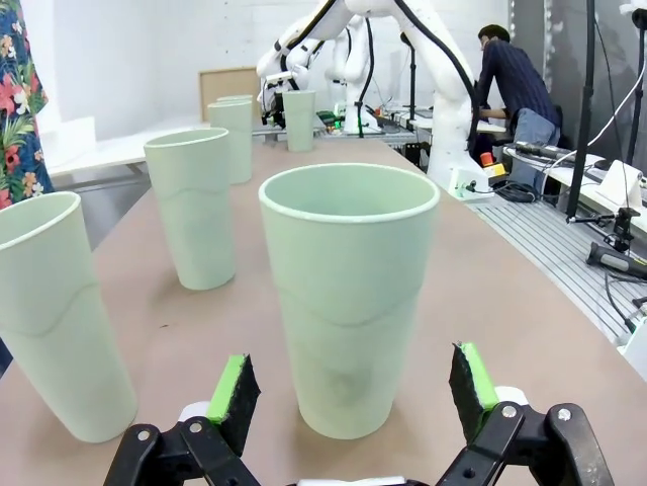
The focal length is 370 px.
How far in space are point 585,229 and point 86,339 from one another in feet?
3.626

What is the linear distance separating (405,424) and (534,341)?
0.158 meters

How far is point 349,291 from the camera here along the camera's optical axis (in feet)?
0.507

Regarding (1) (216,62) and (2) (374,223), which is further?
(1) (216,62)

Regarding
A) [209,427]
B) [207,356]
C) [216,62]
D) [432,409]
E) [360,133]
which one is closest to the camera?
[209,427]

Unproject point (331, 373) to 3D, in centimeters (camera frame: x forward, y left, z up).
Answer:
(18.5, -0.3, -6.4)

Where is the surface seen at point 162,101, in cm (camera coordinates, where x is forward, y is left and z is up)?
(333.5, 168.0, 153.1)

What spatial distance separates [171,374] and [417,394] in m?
0.197

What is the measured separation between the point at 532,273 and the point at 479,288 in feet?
0.290

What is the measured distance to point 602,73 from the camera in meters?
2.358

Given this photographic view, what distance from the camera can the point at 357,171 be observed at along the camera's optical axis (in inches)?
8.36

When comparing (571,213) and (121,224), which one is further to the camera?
(571,213)

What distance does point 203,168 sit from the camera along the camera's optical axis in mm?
320

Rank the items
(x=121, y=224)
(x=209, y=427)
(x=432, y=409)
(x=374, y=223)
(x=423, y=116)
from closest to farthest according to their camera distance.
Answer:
1. (x=209, y=427)
2. (x=374, y=223)
3. (x=432, y=409)
4. (x=121, y=224)
5. (x=423, y=116)

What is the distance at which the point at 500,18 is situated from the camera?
129.95 inches

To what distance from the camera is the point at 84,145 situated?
1.341 metres

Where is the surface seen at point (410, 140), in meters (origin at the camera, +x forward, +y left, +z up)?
(2.174, -0.537, 0.681)

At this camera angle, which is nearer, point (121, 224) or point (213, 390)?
point (213, 390)

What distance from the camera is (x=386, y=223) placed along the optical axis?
0.139m

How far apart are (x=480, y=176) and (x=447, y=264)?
0.704 m

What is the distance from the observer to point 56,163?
3.751 ft

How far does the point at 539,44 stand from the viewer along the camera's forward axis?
301.1cm

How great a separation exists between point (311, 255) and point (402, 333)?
72 mm
